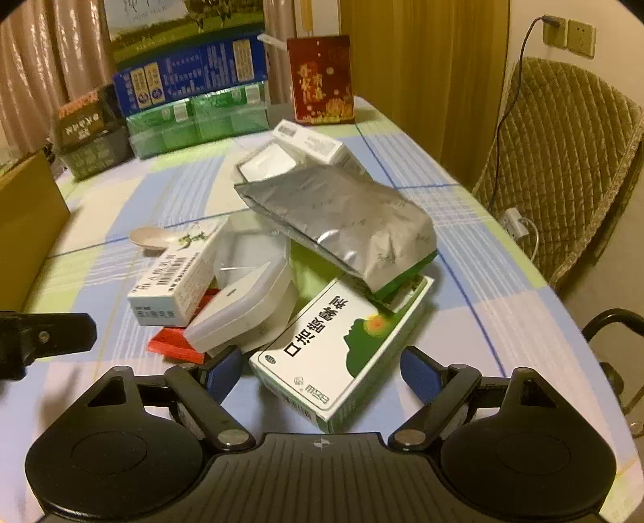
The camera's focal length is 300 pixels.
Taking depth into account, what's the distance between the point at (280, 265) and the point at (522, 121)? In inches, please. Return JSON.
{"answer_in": 30.4}
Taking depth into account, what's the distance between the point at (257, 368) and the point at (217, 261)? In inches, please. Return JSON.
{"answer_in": 4.3}
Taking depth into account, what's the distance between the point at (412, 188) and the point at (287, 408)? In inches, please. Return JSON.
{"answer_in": 10.9}
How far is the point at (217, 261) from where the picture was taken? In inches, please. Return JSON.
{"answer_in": 9.2}
